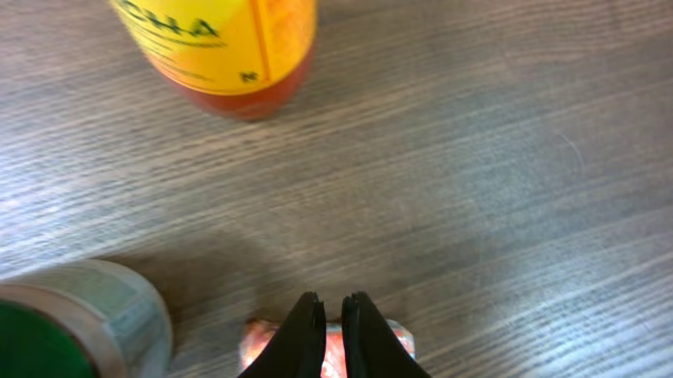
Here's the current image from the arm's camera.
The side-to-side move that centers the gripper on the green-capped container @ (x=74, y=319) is 7.2 centimetres to the left.
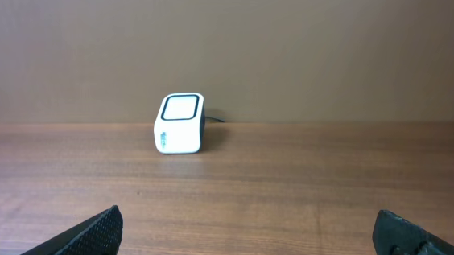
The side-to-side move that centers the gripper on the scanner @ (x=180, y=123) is 13.3 centimetres to the left.
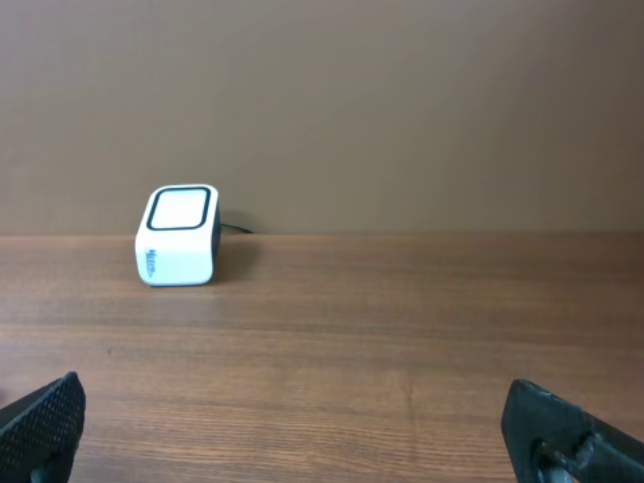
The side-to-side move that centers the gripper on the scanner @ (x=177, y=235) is 13.8 centimetres to the left.
